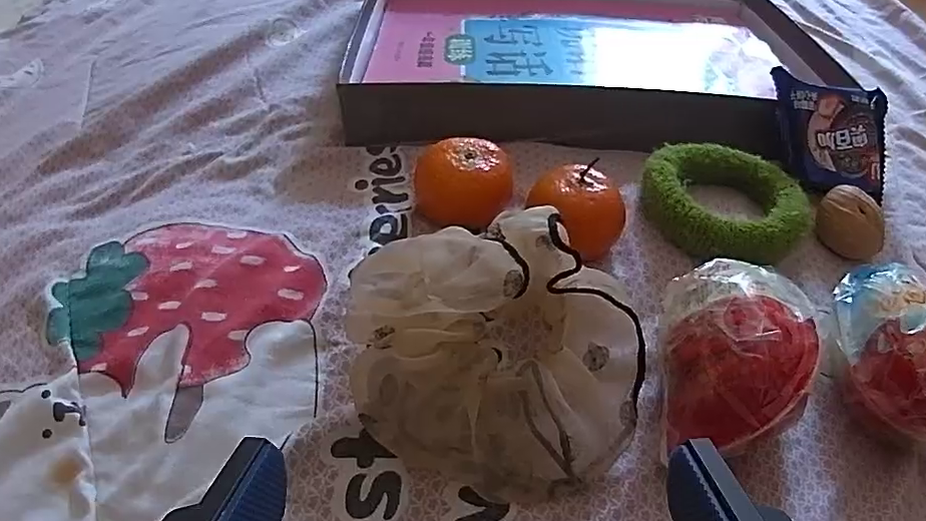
<question>Which side of the image should the blue snack packet move toward to become horizontally centred? Format: JSON</question>
<answer>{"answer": "left"}</answer>
<question>Should the walnut be slid right or left to be centred horizontally, assuming the camera doesn't move? Format: JSON</question>
<answer>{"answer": "left"}</answer>
<question>in the frame, does the blue snack packet sit left or right of the shallow dark box located at (543, 120)? Format: JSON</question>
<answer>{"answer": "right"}</answer>
<question>Across the image, toward the blue snack packet, which way does the cream drawstring pouch need to go? Left or right? Format: JSON</question>
<answer>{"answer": "right"}</answer>
